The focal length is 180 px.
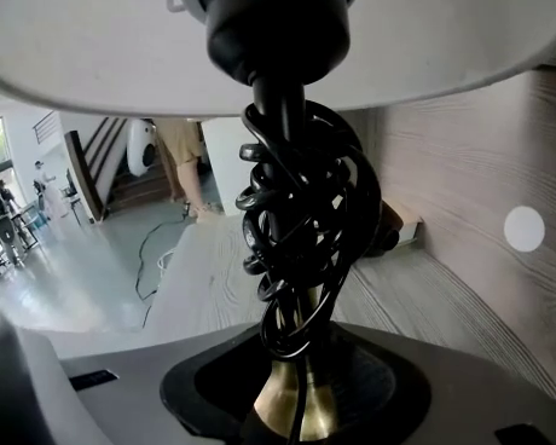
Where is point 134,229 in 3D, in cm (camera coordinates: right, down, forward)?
(-143.2, 5.6, 161.9)

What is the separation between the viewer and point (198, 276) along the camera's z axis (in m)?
0.295

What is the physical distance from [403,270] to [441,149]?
7.55 inches

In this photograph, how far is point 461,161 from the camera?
16.5 cm

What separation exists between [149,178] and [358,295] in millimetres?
2950

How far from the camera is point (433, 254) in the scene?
239 millimetres

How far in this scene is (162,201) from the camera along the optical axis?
2.231 m

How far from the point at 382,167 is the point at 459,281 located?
0.264 m

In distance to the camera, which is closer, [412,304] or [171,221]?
[412,304]

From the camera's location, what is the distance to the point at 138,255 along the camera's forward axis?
120.3 centimetres

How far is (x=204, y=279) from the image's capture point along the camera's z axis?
28.7cm

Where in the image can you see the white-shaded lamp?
[295, 398]

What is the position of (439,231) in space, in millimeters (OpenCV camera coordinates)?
(255, 13, 223)

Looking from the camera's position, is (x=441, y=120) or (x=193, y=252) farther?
(x=193, y=252)

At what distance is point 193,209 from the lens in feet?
4.943

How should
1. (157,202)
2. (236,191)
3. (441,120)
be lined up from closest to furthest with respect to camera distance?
(441,120) → (236,191) → (157,202)

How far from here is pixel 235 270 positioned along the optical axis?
0.973 feet

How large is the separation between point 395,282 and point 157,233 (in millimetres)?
1724
